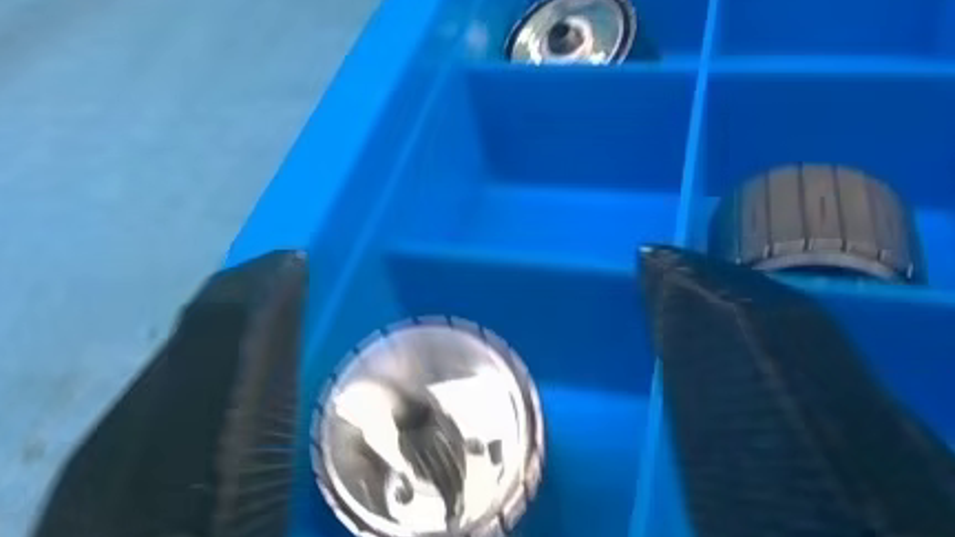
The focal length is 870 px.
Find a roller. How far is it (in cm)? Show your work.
Pixel: (425, 443)
Edge pixels: (317, 415), (541, 465)
Size in pixels = √((541 − 317)² + (465 − 415)²) = 230 px
True size ≈ 3.5 cm
Distance = focal length × true size / size in pixels = 870 × 3.5 / 230 = 13.2 cm
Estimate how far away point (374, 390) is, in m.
0.141
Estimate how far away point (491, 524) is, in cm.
12.4
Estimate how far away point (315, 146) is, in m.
0.161
